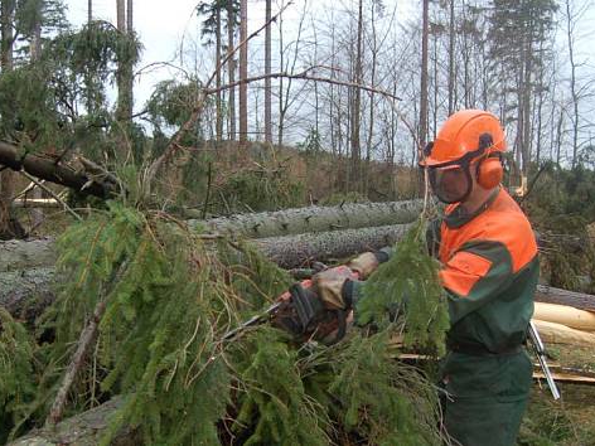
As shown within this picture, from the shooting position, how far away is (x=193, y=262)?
7.48 ft

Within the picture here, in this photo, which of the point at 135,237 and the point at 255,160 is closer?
the point at 135,237

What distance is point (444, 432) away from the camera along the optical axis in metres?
2.65

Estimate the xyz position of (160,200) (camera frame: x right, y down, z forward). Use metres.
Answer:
(-0.70, -0.11, 3.26)

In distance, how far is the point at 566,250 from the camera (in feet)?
26.0

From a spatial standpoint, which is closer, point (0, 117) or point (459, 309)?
point (459, 309)

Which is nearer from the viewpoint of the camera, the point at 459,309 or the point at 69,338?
the point at 459,309

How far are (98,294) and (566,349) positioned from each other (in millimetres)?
4393

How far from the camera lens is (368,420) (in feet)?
8.16

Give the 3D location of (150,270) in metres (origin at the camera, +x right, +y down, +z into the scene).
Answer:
(-0.50, 0.16, 2.16)

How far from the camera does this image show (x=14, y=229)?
6.21 metres

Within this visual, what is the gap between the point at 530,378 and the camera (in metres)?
2.56

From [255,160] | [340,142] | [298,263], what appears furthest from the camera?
[340,142]

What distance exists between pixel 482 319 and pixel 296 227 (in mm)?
3606

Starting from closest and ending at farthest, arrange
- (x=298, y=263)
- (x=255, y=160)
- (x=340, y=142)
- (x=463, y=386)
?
(x=463, y=386) → (x=298, y=263) → (x=255, y=160) → (x=340, y=142)

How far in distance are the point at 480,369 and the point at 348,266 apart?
0.68 meters

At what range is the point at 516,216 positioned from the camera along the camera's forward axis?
235 centimetres

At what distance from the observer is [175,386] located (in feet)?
6.49

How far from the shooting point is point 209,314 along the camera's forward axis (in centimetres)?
221

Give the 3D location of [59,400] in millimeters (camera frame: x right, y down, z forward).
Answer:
(-850, 635, 2286)

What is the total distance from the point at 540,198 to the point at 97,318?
10314 millimetres

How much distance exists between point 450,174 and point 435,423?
3.36 feet

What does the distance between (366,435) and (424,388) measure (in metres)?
0.30
